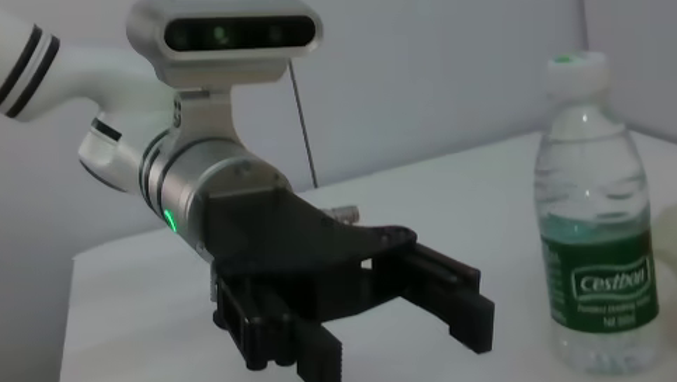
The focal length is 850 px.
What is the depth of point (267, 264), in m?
0.37
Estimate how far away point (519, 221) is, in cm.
72.2
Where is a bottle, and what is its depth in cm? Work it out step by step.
Pixel: (596, 232)
Edge pixels: (573, 53), (613, 374)
Size in the image = √((613 − 573)² + (374 − 53)²) = 323 px
True size ≈ 17.4 cm
Depth = focal length × true size ÷ size in the image = 850 × 17.4 ÷ 323 = 45.8 cm
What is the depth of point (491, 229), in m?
0.72
